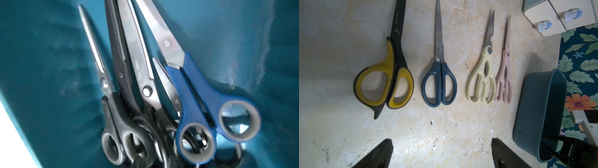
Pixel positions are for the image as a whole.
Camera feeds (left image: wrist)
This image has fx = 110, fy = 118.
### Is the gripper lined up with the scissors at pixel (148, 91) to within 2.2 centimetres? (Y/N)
N

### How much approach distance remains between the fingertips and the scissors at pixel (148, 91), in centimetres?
It's 2.9 centimetres.

